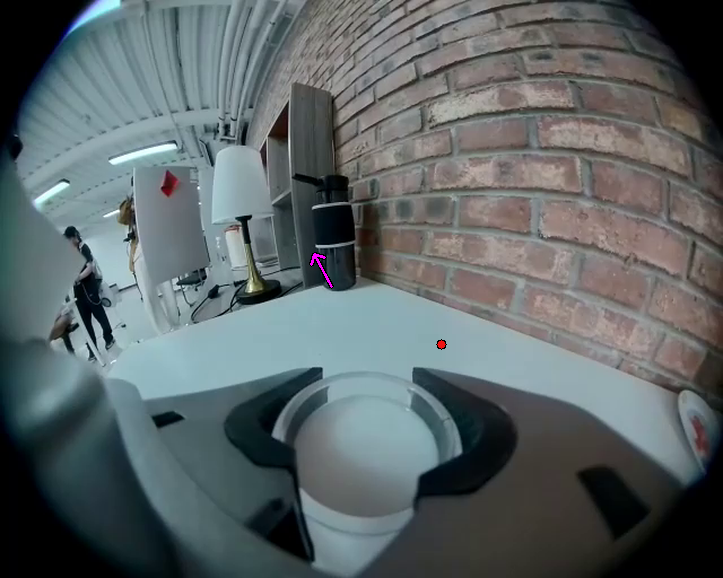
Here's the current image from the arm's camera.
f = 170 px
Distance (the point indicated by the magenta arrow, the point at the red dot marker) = 40.2 cm.
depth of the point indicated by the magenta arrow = 47.8 cm.
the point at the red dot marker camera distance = 20.9 cm.
